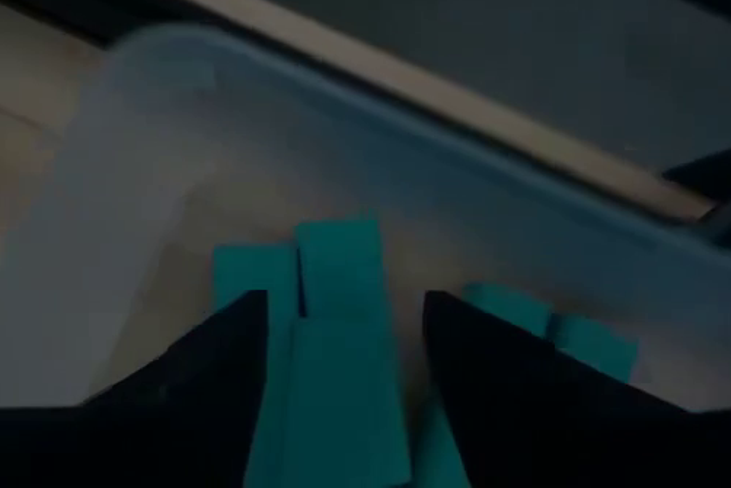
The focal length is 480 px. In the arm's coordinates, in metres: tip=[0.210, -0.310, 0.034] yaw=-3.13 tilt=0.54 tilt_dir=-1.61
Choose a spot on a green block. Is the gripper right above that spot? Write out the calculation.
Green block: pixel (587, 341)
Spot straight below the gripper: (335, 310)
Gap right in the picture ≈ 0.076 m
Gap up in the picture ≈ -0.009 m
Picture right, in the arm's axes = (cos(yaw), sin(yaw)) = (cos(-3.13), sin(-3.13)) = (-1.000, -0.012)
Picture up, in the arm's axes = (-sin(yaw), cos(yaw)) = (0.012, -1.000)
Move = gap right × picture right + gap up × picture up = 0.076 × (-1.000, -0.012) + (-0.009) × (0.012, -1.000) = (-0.076, 0.008) m
New position = tip + move = (0.210, -0.310) + (-0.076, 0.008) = (0.134, -0.302) m
Length of the move = √((-0.076)² + 0.008²) = 0.076 m
Lined up (within 0.02 m)? 0.076 ≥ 0.02, so no
